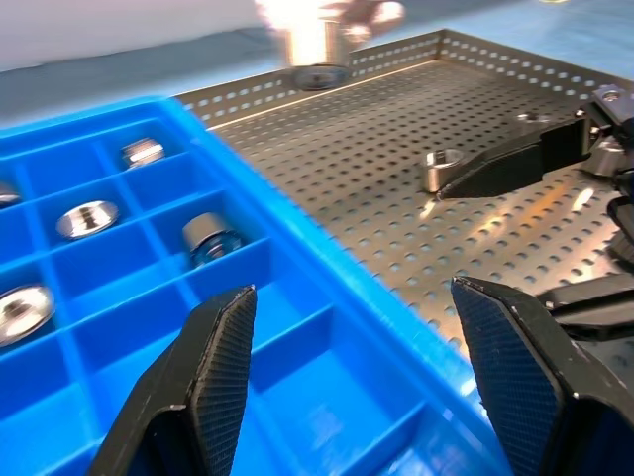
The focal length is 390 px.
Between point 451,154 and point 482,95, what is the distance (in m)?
0.160

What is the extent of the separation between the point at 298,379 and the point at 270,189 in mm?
96

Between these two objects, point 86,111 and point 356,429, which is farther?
point 86,111

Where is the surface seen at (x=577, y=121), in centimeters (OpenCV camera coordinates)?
(12.0, -5.6, 17.9)

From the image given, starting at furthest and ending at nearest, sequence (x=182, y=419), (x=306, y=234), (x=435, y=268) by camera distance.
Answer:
(x=435, y=268)
(x=306, y=234)
(x=182, y=419)

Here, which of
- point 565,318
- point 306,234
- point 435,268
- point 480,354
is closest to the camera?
point 480,354

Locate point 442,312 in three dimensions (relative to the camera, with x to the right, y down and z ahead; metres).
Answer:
(0.072, 0.041, 0.228)

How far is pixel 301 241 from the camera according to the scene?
0.581 ft

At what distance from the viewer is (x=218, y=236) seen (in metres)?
0.214

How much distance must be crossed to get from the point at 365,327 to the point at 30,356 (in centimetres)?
14.1

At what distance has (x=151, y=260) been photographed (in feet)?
0.769

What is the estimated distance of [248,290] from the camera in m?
0.101

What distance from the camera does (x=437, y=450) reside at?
5.65 inches

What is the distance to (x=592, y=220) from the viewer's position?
292 millimetres

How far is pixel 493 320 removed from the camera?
8.2 centimetres

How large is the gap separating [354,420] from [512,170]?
5.87 inches

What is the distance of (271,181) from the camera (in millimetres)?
319

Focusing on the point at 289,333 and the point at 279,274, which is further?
the point at 279,274

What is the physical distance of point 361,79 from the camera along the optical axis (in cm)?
49.2

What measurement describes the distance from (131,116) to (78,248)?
12.3cm

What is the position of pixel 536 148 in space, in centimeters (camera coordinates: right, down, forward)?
(10.6, -4.6, 18.8)

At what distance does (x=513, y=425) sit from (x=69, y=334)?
17.1 cm
